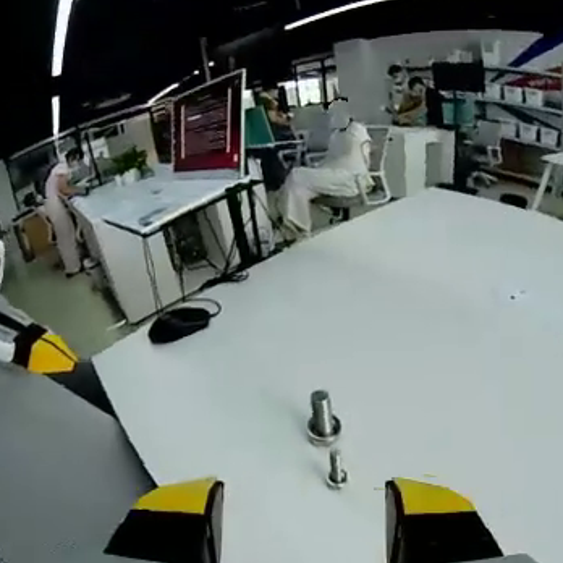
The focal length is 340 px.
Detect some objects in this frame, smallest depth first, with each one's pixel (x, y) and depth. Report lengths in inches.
black computer mouse: [177, 324]; 22.0 in
computer monitor: [207, 130]; 27.9 in
white storage bin: [529, 133]; 135.7 in
white office chair: [487, 138]; 142.6 in

